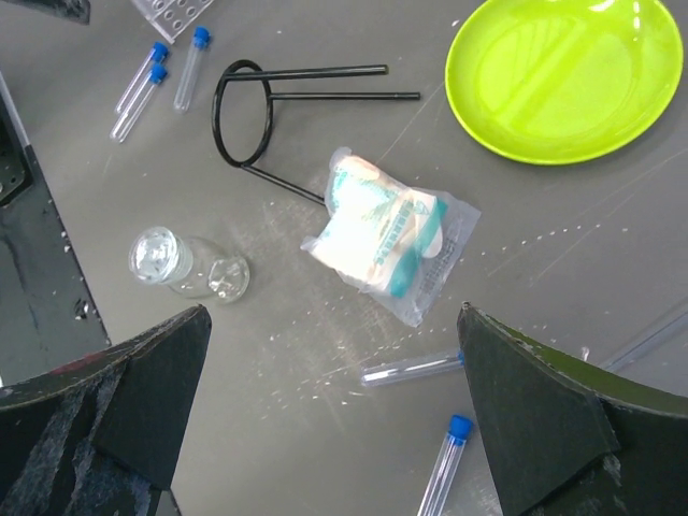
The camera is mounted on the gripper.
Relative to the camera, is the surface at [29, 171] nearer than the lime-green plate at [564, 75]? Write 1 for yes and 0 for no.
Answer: 0
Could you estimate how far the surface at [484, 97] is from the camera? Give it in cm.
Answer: ~31.7 cm.
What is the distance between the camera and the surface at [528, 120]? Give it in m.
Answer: ~0.304 m.
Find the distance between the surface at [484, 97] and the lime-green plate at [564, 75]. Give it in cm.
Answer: ~5.8 cm.
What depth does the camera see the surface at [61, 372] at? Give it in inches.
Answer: ~3.5 in.
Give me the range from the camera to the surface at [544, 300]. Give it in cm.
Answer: ~28.2 cm.
